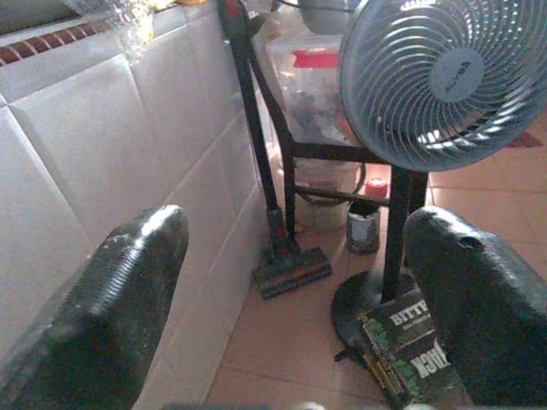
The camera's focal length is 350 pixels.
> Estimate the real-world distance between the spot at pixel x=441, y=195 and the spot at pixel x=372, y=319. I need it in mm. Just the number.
676
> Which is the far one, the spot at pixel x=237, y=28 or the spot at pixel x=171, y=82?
spot at pixel x=237, y=28
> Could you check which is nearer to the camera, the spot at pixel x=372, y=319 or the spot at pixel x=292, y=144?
spot at pixel x=372, y=319
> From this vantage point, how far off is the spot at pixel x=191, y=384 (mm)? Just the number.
702
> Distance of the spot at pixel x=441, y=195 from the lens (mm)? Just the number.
1213
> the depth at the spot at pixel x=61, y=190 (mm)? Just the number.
392
